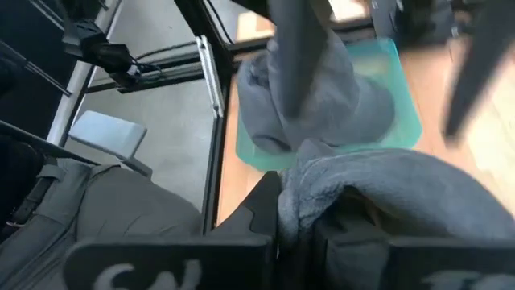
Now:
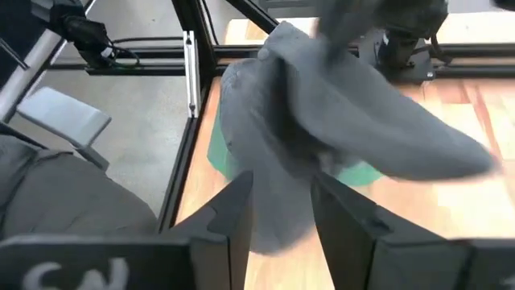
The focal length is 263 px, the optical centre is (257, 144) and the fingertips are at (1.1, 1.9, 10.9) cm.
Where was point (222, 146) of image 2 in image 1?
[248, 141]
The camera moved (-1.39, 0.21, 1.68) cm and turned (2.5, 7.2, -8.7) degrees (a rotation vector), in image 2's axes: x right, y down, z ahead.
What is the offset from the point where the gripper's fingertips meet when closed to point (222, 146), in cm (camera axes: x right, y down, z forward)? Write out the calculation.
In image 1: (248, 141)
Lens distortion: small
Without the rotation = (248, 141) rotated by (-2.5, -7.2, 8.7) degrees = (214, 149)
Shift in x = 214 − 222 = -8 px, too small to triangulate
Depth by eye ≈ 36.7 cm
Right of the camera = (x − centre x) × depth / focal length = (222 − 257) × 36.7 / 263 = -4.9 cm
Down from the camera = (y − centre y) × depth / focal length = (146 − 144) × 36.7 / 263 = 0.3 cm
Offset = (right, down, depth) − fingertips = (-4.9, 0.3, 36.7) − (1.1, 1.9, 10.9) = (-6.0, -1.6, 25.8) cm
Between the fingers? no
